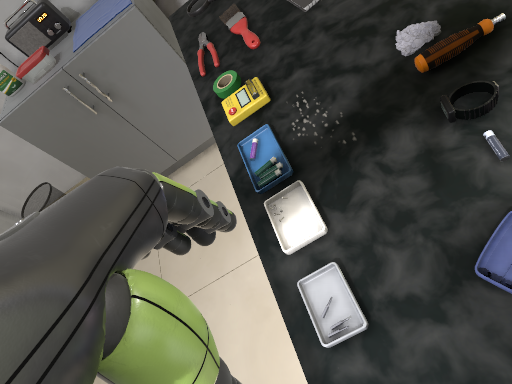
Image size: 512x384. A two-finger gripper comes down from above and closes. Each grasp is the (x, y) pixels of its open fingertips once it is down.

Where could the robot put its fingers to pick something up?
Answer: [[227, 37], [253, 16]]

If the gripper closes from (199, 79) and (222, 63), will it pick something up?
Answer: No

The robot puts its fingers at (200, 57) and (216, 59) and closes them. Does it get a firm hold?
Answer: No

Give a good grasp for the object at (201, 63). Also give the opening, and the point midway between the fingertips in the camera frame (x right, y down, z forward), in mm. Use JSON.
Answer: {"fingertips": [[197, 59], [218, 45]], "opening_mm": 67, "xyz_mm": [-123, -355, 908]}

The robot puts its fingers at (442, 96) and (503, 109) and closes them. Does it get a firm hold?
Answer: Yes

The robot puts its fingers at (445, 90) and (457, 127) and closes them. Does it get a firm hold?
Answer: Yes

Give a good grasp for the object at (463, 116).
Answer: [[437, 117], [508, 97]]

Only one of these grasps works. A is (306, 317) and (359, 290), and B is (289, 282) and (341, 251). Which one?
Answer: A

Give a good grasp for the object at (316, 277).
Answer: [[304, 319], [361, 288]]

